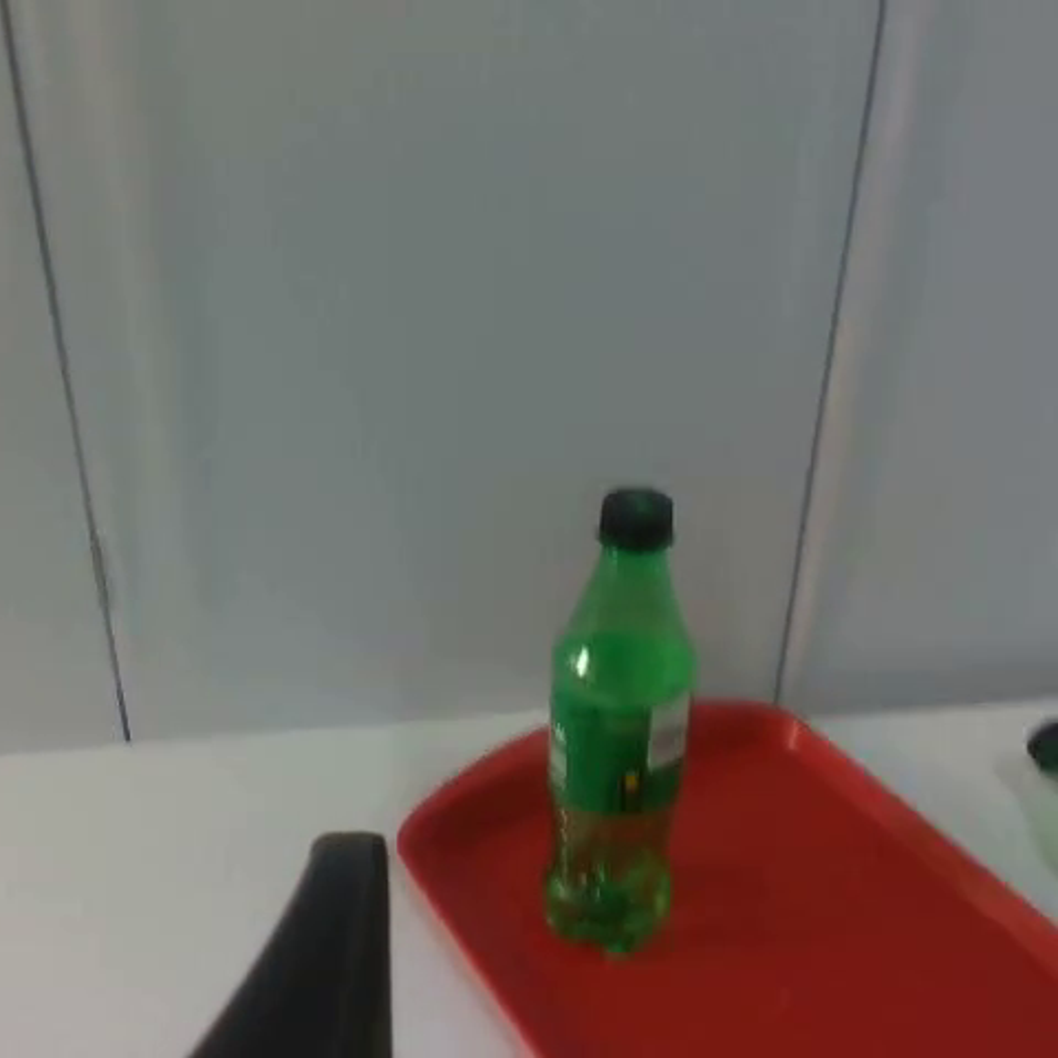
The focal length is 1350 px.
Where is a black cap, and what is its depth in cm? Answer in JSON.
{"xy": [633, 523], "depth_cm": 53.1}
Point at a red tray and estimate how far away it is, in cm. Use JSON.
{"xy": [829, 926], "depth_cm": 65.3}
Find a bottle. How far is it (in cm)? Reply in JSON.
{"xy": [624, 660], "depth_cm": 55.5}
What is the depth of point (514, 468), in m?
0.71
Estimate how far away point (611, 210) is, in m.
0.64
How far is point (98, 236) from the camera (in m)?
0.62
